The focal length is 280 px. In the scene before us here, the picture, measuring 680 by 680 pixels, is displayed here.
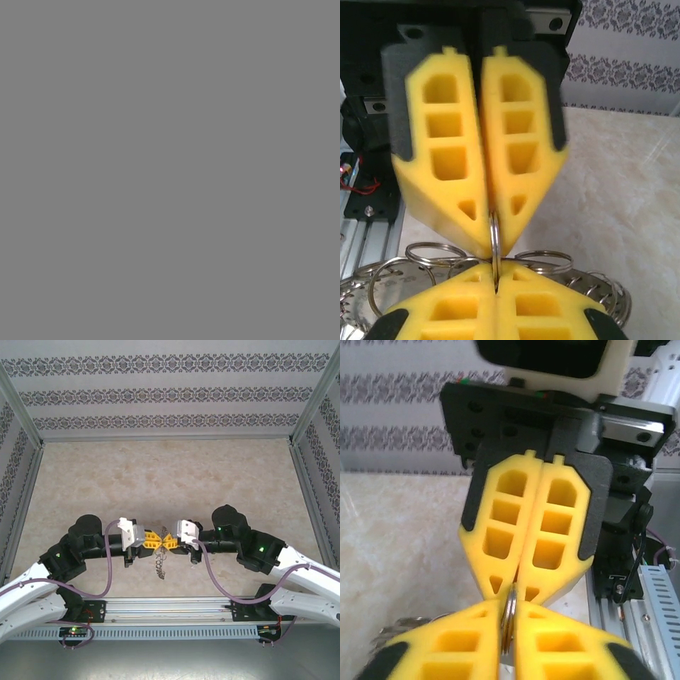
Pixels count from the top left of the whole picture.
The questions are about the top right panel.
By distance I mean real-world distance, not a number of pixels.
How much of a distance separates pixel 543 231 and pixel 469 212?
35.9 cm

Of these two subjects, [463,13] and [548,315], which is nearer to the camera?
[548,315]

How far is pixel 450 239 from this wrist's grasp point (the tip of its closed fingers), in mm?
21

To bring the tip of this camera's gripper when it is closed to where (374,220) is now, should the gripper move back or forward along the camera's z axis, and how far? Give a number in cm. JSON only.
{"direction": "forward", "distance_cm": 28.9}

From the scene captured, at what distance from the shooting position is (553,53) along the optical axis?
0.098 metres

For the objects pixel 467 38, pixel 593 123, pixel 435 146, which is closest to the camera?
pixel 435 146

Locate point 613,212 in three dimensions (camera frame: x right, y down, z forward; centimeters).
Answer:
(17.7, 7.2, 48.4)

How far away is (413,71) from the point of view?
84 millimetres

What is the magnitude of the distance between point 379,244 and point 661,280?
401mm

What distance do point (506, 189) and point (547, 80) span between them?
40 millimetres

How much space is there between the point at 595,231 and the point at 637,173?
0.192m

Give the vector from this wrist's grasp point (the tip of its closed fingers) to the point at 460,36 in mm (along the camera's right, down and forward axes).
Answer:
(-13, -83, 3)

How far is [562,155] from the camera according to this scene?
91mm

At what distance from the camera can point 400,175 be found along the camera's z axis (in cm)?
8.0

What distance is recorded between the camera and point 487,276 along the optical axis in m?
0.080

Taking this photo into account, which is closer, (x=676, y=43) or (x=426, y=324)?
(x=426, y=324)

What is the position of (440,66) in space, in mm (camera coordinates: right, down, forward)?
(-22, -33, 87)

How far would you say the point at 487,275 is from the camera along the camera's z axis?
0.080 meters

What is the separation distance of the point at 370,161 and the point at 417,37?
0.339 m

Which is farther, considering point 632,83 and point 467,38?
point 632,83

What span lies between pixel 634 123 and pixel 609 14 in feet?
0.847

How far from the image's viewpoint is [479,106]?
0.098 meters

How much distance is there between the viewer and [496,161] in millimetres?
85

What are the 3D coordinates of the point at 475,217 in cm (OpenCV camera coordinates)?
(-1.0, 1.4, 8.2)

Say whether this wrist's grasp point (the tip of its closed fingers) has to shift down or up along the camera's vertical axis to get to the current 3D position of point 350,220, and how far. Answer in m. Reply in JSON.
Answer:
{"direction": "down", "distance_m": 0.035}

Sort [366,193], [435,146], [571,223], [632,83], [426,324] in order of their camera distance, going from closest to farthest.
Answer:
[426,324]
[435,146]
[366,193]
[571,223]
[632,83]

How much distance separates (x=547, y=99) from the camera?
94 mm
